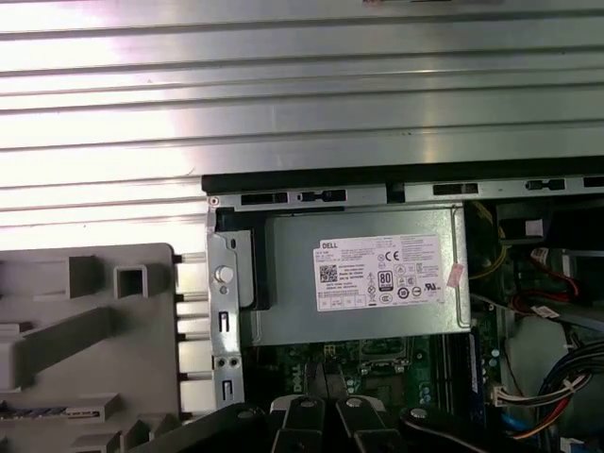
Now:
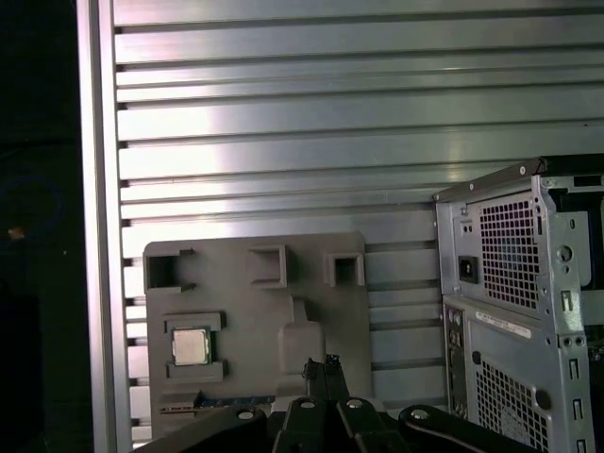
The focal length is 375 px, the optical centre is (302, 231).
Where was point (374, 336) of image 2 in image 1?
[181, 347]
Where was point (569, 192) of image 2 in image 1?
[236, 210]
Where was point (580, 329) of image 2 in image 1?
[236, 350]
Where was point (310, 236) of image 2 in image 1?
[118, 247]
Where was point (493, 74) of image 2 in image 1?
[310, 83]
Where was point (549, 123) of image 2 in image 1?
[367, 133]
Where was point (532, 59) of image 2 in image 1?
[351, 69]
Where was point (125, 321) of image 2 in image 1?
out of view
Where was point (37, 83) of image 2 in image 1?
out of view
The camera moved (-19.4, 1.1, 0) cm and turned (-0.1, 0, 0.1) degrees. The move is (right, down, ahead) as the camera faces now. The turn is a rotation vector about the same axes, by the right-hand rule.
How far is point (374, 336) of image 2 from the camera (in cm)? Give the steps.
In image 1: (181, 347)
Lens distortion: small
Corrected for the turn = (181, 347) rotated by (0.1, 0, -0.1) degrees = (181, 346)
Disparity in x = 181 - 374 = -193 px
Pixels from centre = 181 - 302 = -121 px
Depth = (focal length * move right - pixels from centre * move ahead) / disparity = (375 * (-19.4) - (-121) * 0) / (-193) = (-7275 - 0) / (-193) = -7275 / (-193) = 37.7 cm
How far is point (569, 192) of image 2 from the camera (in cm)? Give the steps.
In image 1: (236, 210)
Lens distortion: small
Corrected for the turn = (236, 210) rotated by (0.1, 0, -0.1) degrees = (236, 209)
Disparity in x = 236 - 569 = -333 px
Pixels from centre = 236 - 302 = -66 px
Depth = (focal length * move right - pixels from centre * move ahead) / disparity = (375 * (-19.4) - (-66) * 0) / (-333) = (-7275 - 0) / (-333) = -7275 / (-333) = 21.8 cm
